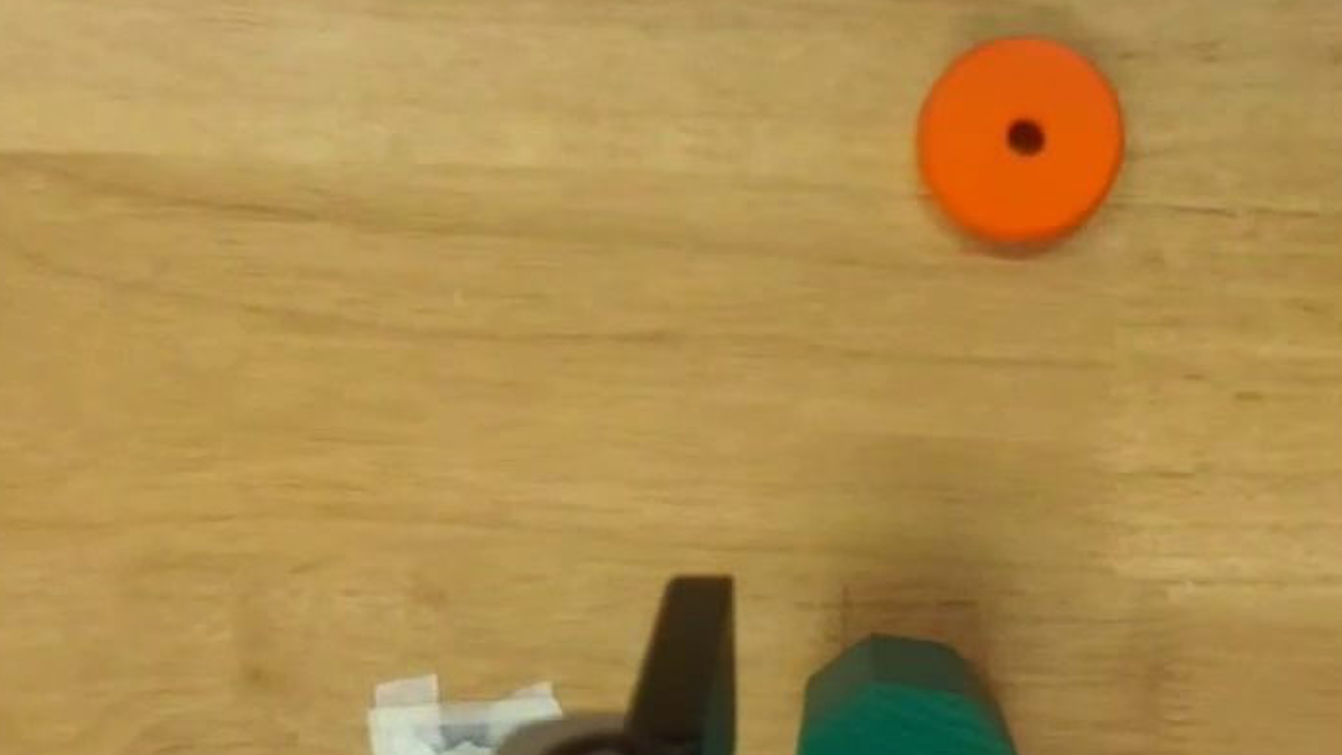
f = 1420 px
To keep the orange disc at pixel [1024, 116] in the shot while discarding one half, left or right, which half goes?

Left.

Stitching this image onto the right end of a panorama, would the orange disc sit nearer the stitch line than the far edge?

No.

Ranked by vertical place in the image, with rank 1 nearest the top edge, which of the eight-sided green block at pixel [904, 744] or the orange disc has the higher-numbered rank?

The eight-sided green block.

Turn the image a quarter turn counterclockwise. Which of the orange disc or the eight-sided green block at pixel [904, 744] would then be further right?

The eight-sided green block.

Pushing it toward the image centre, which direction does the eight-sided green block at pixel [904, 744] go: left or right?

Left.

